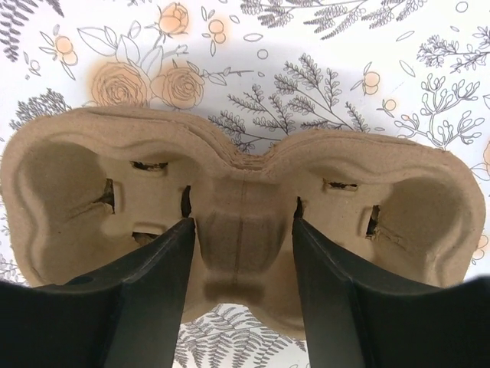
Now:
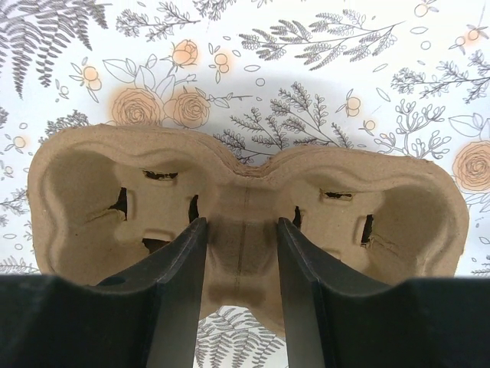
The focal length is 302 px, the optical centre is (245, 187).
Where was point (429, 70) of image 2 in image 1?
[463, 38]
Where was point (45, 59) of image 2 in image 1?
[9, 27]
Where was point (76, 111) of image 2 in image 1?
[50, 90]
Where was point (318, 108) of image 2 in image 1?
[330, 85]
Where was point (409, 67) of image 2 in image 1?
[439, 35]
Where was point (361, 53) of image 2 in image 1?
[383, 17]
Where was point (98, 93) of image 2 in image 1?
[74, 69]
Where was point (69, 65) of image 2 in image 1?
[38, 35]
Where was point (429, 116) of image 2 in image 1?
[461, 93]
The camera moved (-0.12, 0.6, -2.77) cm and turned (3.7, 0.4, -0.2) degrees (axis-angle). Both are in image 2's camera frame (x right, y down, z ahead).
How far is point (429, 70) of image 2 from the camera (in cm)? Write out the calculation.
In image 1: (463, 38)
Lens distortion: small
Without the rotation = (463, 38) rotated by (-3.7, -0.4, 0.2) degrees = (454, 63)
Disparity in x = 454 - 429 = 25 px
Pixels from centre = 454 - 245 = 209 px
Depth = (focal length * move right - pixels from centre * move ahead) / disparity = (302 * (-0.12) - 209 * (-2.77)) / 25 = (-36.24 - (-578.93)) / 25 = 542.69 / 25 = 21.7 cm
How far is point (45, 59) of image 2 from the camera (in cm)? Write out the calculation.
In image 1: (9, 27)
Lens distortion: small
Without the rotation = (9, 27) rotated by (-3.7, -0.4, 0.2) degrees = (14, 50)
Disparity in x = 14 - 45 = -31 px
Pixels from centre = 14 - 245 = -231 px
Depth = (focal length * move right - pixels from centre * move ahead) / disparity = (302 * (-0.12) - (-231) * (-2.77)) / (-31) = (-36.24 - 639.87) / (-31) = -676.11 / (-31) = 21.8 cm
